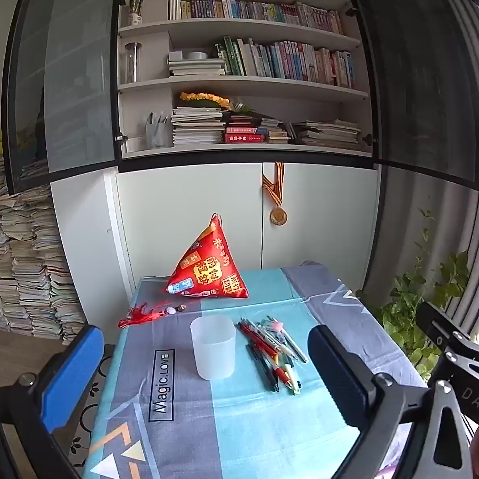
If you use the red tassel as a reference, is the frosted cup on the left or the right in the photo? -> Right.
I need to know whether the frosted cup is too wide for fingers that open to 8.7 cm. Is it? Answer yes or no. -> No.
